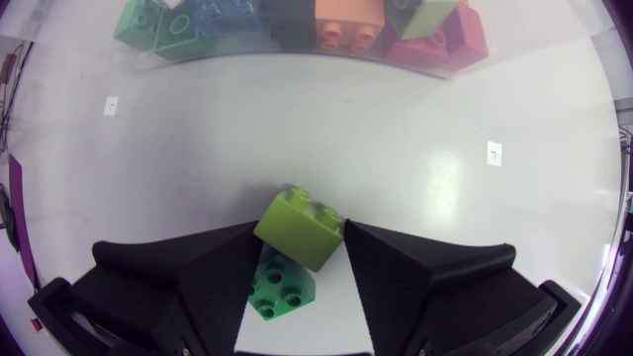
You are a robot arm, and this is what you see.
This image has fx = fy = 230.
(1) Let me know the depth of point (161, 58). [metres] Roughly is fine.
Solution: About 0.11 m
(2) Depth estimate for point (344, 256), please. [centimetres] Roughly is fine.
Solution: About 12 cm
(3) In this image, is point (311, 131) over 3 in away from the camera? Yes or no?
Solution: Yes
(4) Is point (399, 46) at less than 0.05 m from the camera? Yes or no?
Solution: No
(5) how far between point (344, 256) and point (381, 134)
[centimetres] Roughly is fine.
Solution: About 7 cm
